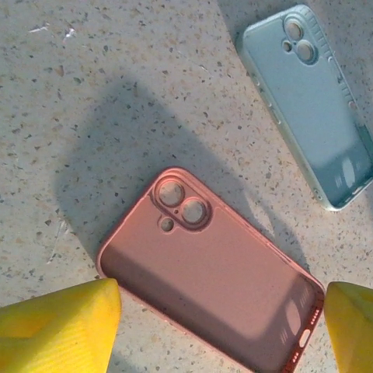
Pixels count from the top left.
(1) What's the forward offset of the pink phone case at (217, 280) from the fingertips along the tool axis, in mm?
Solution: The forward distance from the fingertips along the tool axis to the pink phone case at (217, 280) is 74mm.
